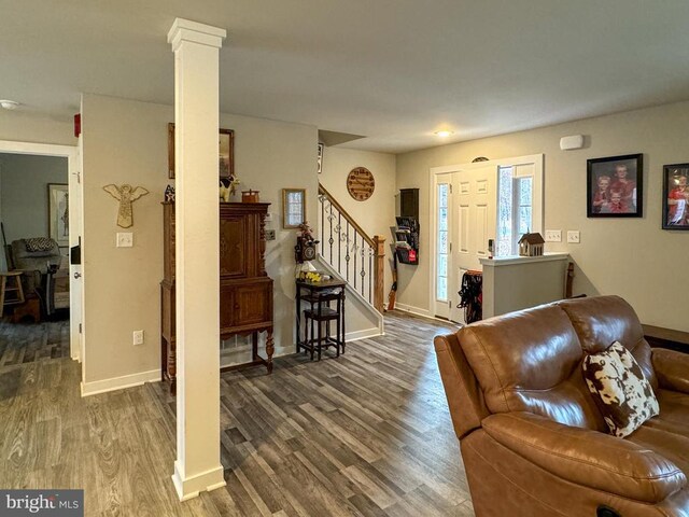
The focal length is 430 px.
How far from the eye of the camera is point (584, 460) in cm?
142

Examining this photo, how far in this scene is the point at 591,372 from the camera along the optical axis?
2006 mm

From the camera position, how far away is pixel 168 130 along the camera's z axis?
380 cm

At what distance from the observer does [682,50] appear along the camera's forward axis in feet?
8.67

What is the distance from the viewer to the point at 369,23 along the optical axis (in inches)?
89.4

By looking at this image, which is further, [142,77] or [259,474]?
[142,77]

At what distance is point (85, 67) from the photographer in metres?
2.89

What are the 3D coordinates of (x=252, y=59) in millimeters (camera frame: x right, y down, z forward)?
(-596, -1286, 2785)

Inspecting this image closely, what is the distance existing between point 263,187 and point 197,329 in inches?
93.6

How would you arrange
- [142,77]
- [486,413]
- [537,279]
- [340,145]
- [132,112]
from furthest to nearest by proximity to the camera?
[340,145] > [537,279] > [132,112] > [142,77] > [486,413]

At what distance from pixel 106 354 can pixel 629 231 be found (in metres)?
4.89

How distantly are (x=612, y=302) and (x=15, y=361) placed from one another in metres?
5.24

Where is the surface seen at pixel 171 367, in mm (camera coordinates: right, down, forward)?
(-1421, 899, 3537)

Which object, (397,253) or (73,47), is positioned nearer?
(73,47)

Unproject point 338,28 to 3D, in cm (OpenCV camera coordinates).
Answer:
(-3, -125, 234)

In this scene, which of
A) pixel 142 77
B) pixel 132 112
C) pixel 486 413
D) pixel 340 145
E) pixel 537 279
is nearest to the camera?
pixel 486 413

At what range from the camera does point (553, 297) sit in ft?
14.9

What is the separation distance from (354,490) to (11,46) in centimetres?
321

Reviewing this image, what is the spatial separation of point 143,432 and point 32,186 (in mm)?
5622

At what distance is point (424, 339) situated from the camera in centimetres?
512

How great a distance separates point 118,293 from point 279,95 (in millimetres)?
2149

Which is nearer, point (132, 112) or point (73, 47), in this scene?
point (73, 47)

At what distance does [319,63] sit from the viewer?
2842 millimetres
